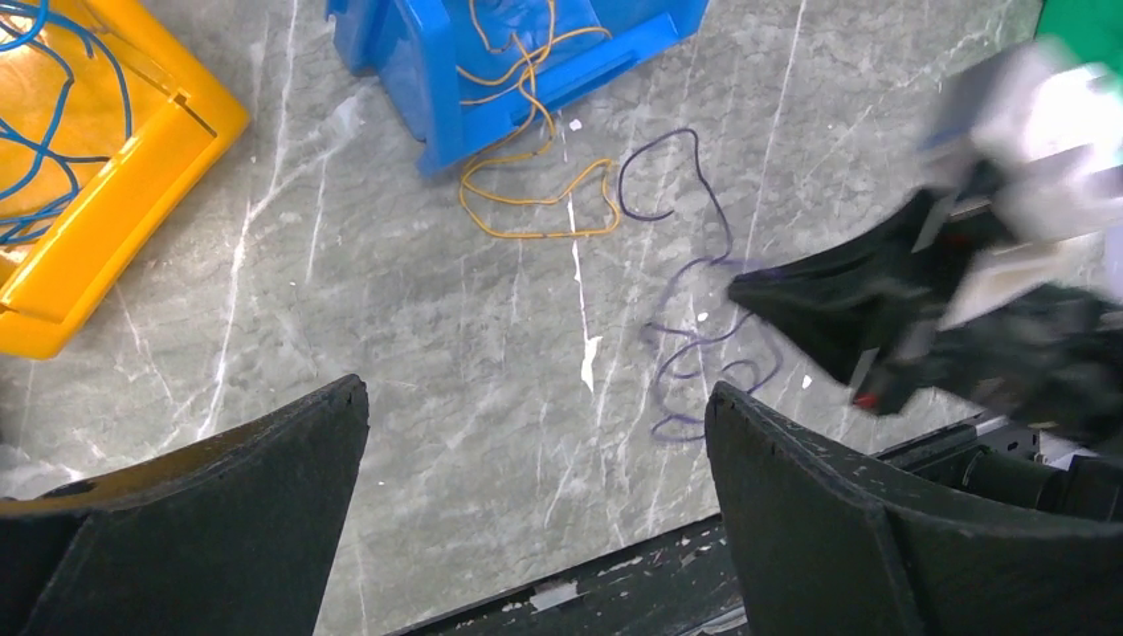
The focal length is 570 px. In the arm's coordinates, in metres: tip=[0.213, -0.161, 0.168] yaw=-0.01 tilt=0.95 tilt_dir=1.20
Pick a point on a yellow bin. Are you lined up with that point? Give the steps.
Yellow bin: at (60, 270)
Going straight down, the gripper lands at: (411, 348)
Error right in the picture: about -0.130 m
Error up in the picture: about 0.032 m
Picture right, in the arm's axes = (cos(yaw), sin(yaw)) = (cos(-0.01), sin(-0.01)) = (1.000, -0.010)
Picture up, in the arm's axes = (-sin(yaw), cos(yaw)) = (0.010, 1.000)
Move = error right * picture right + error up * picture up = -0.130 * (1.000, -0.010) + 0.032 * (0.010, 1.000) = (-0.130, 0.033) m
Goal = tip + move = (0.213, -0.161) + (-0.130, 0.033) = (0.083, -0.128) m
Distance to move = sqrt((-0.130)^2 + 0.033^2) = 0.134 m
Lined up (within 0.02 m)? 0.134 >= 0.02, so no
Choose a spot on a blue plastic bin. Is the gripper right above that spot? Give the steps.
Blue plastic bin: at (411, 40)
Going straight down, the gripper lands at: (411, 348)
Error right in the picture: about -0.023 m
Error up in the picture: about 0.107 m
Picture right, in the arm's axes = (cos(yaw), sin(yaw)) = (cos(-0.01), sin(-0.01)) = (1.000, -0.010)
Picture up, in the arm's axes = (-sin(yaw), cos(yaw)) = (0.010, 1.000)
Move = error right * picture right + error up * picture up = -0.023 * (1.000, -0.010) + 0.107 * (0.010, 1.000) = (-0.022, 0.107) m
Goal = tip + move = (0.213, -0.161) + (-0.022, 0.107) = (0.191, -0.054) m
Distance to move = sqrt((-0.022)^2 + 0.107^2) = 0.109 m
Lined up (within 0.02 m)? 0.109 >= 0.02, so no
